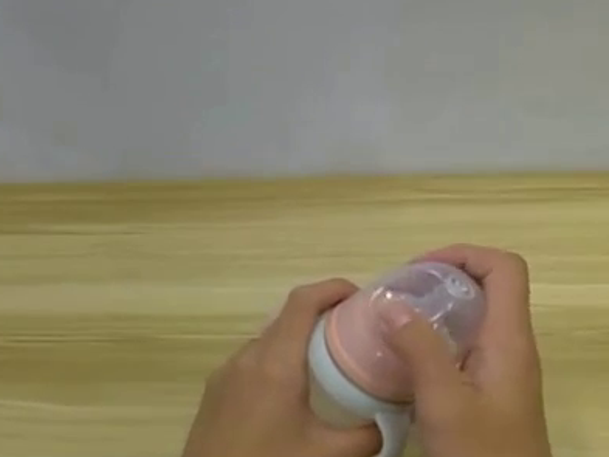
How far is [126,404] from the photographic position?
1.759ft

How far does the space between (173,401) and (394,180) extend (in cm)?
26.2

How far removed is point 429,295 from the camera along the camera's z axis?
1.244 feet

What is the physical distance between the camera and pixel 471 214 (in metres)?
0.63

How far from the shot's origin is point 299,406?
0.38m

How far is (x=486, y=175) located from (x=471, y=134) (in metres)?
0.04

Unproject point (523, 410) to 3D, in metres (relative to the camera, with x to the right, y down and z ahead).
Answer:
(0.093, 0.087, 0.343)

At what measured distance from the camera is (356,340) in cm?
37.9

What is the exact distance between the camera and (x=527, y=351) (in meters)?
0.36

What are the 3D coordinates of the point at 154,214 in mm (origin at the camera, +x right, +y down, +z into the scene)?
(-123, -13, 643)

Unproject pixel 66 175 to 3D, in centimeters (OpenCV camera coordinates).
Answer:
(-20.4, -5.1, 67.1)

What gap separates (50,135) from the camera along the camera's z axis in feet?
2.17

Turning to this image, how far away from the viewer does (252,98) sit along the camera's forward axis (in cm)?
64.1

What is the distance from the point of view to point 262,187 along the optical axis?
66.1 centimetres
